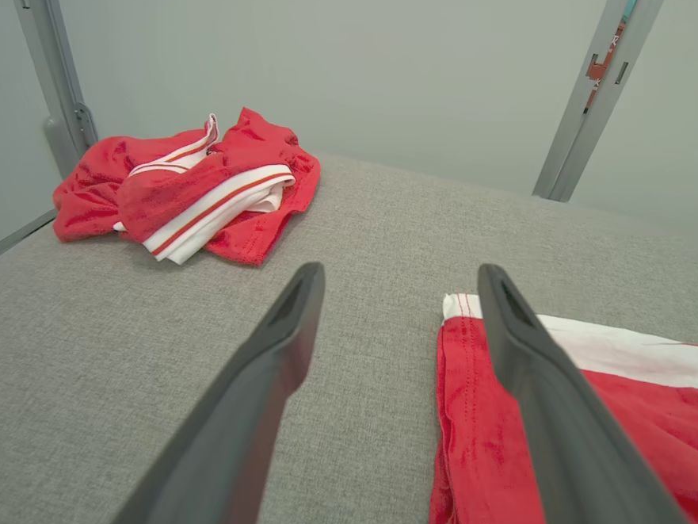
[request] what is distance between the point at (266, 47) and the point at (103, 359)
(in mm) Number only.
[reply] 647
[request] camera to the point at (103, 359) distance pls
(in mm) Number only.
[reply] 226
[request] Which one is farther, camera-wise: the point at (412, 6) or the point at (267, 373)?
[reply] point at (412, 6)
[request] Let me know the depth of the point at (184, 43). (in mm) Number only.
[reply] 735
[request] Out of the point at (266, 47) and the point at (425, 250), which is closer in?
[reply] point at (425, 250)
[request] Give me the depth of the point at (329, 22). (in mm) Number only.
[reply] 650
